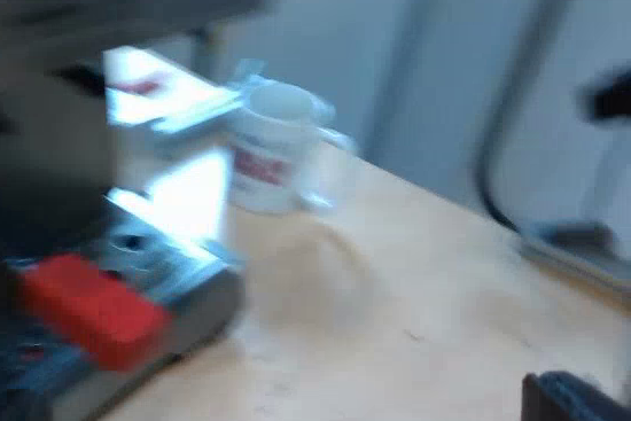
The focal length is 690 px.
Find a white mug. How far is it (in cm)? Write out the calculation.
Pixel: (278, 131)
Opposite edges: (231, 186), (322, 101)
Apparent span = sqrt((322 - 231)^2 + (186 - 101)^2) = 125 px
True span: about 11.4 cm
Depth = focal length * true span / apparent span = 690 * 11.4 / 125 = 62.9 cm
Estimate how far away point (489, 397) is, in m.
0.497
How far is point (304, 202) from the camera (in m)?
0.666
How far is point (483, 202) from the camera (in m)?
1.328
